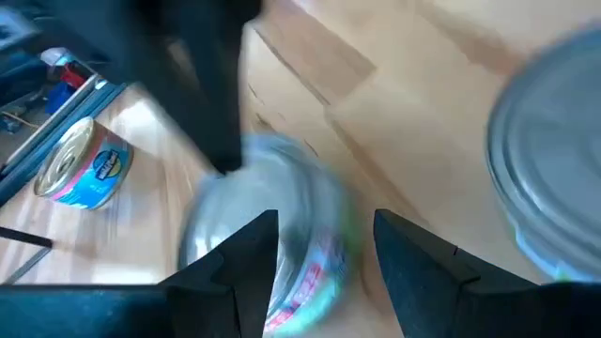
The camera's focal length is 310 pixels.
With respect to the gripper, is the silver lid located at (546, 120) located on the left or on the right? right
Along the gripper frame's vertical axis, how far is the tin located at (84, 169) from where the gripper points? 3.5 cm down
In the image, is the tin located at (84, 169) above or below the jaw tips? above
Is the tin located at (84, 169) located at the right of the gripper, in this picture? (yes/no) no
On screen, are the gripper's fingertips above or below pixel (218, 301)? above
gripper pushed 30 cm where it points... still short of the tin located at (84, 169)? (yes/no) no
